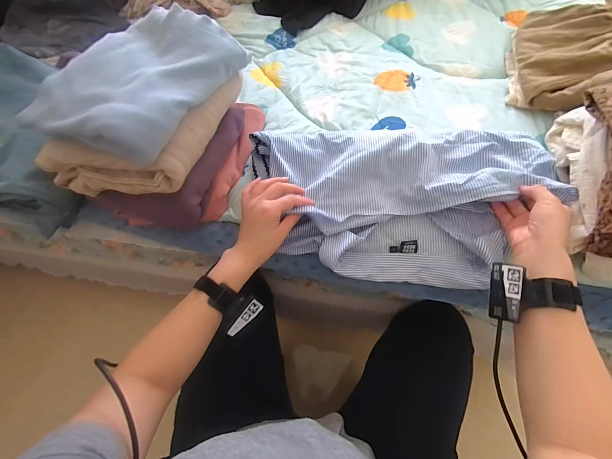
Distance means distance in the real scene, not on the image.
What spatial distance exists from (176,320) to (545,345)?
1.473 feet

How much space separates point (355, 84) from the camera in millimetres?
658

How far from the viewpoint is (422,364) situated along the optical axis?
1.917ft

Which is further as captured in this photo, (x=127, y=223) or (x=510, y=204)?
(x=127, y=223)

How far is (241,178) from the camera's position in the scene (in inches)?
22.05

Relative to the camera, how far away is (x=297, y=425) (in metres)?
0.354

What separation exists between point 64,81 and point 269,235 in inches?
13.95

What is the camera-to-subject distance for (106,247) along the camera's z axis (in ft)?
2.212

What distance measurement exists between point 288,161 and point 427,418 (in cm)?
53.4

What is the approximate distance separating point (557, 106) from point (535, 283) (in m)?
0.420

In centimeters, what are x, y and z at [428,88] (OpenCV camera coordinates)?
(26.4, -30.4, 64.3)

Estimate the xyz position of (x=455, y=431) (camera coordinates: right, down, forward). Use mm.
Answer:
(266, 360, 533)

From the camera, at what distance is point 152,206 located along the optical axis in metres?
0.483

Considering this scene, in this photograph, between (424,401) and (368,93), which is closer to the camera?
(424,401)

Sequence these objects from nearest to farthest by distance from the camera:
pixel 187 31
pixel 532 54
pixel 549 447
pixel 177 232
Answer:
pixel 549 447
pixel 187 31
pixel 177 232
pixel 532 54

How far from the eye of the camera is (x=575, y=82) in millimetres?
555

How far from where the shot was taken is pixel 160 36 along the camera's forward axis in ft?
1.486

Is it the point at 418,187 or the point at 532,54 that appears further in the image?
the point at 532,54

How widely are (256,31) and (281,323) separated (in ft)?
2.616

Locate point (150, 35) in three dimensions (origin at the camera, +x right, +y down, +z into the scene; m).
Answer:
(-0.238, -0.297, 0.457)

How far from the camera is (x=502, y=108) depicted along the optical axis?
0.611 metres

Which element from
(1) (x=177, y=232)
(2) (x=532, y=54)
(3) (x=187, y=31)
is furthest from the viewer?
(2) (x=532, y=54)

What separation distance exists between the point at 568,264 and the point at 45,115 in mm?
697
